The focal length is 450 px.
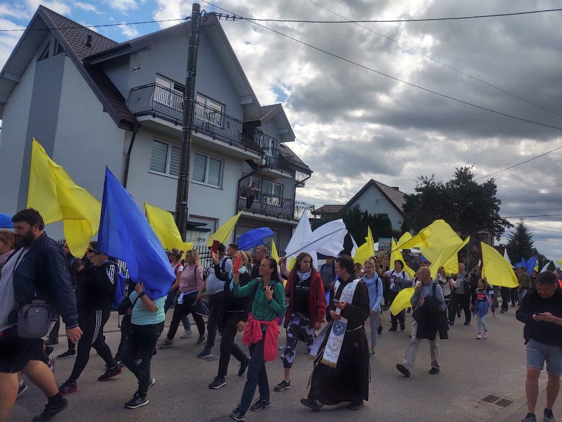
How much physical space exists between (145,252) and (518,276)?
16945mm

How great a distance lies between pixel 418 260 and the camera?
51.5ft

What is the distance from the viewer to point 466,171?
1275 inches

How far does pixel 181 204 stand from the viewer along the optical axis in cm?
1027

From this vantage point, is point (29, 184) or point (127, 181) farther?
point (127, 181)

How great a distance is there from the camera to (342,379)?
5395 millimetres

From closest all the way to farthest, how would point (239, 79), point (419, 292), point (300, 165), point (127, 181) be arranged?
point (419, 292)
point (127, 181)
point (239, 79)
point (300, 165)

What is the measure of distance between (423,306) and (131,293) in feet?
14.9

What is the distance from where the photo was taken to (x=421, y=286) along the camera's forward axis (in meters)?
7.46

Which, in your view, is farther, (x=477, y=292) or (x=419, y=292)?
(x=477, y=292)

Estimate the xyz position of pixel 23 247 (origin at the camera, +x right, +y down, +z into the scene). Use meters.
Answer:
(-2.31, 0.33, 4.06)

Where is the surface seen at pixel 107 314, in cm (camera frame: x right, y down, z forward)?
(-217, 129, 566)

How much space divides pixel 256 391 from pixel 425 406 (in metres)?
2.12

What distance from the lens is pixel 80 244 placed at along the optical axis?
6191 mm

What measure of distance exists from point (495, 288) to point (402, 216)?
22708 mm

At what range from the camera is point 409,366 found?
22.8 feet

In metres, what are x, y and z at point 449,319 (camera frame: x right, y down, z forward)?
(4.93, 3.19, 13.26)

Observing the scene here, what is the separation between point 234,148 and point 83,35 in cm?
799

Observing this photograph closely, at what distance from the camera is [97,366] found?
6535 millimetres

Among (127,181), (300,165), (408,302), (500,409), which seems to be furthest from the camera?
(300,165)

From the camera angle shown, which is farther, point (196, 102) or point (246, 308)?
point (196, 102)

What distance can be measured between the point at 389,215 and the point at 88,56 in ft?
106

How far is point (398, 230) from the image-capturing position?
3578cm
